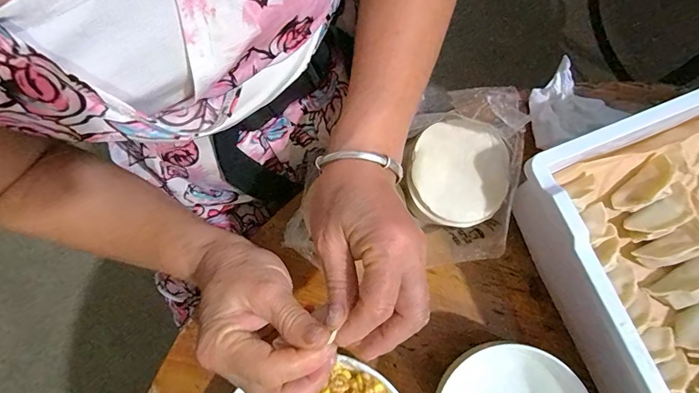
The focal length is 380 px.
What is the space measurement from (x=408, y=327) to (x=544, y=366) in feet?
0.52

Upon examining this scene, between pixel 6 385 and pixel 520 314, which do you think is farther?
pixel 6 385

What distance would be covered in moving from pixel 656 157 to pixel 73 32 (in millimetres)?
443

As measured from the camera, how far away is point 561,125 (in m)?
0.35

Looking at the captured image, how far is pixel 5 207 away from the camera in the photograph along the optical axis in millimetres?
290

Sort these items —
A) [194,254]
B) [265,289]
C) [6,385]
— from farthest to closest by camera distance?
[6,385] > [194,254] > [265,289]

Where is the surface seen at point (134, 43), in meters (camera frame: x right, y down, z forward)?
(-0.102, -0.072, 0.186)

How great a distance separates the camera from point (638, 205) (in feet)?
1.07

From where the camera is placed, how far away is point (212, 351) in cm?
22.3

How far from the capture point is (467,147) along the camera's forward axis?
1.039ft

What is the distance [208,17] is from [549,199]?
23.4cm

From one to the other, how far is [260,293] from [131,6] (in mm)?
162

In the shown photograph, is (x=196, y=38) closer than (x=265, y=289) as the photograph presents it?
Yes

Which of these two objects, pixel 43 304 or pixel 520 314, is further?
pixel 43 304

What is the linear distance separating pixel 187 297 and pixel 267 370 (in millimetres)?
222

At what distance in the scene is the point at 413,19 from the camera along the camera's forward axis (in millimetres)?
273

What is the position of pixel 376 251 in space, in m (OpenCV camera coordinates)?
(0.015, 0.031, 0.213)

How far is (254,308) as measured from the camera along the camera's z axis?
0.773 ft

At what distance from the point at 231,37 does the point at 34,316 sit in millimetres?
1110

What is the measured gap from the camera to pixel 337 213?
0.23m

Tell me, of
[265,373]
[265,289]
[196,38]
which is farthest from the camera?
[265,289]

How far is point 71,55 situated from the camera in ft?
0.59

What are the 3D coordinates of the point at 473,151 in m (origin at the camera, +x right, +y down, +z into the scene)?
(0.104, -0.037, 0.316)
